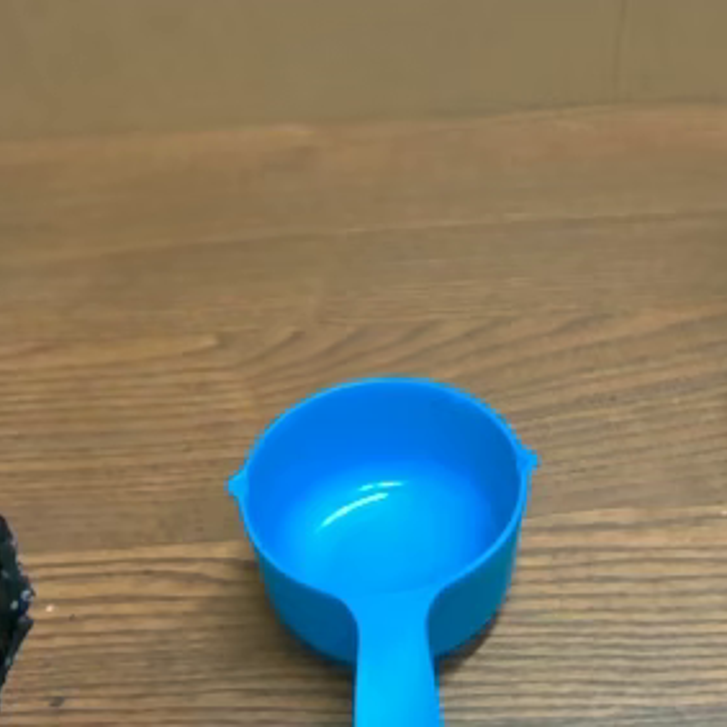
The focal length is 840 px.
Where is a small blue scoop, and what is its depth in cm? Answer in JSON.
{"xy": [381, 481], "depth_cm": 30.6}
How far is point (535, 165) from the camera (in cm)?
53.4
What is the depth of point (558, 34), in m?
0.590
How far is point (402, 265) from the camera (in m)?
0.442
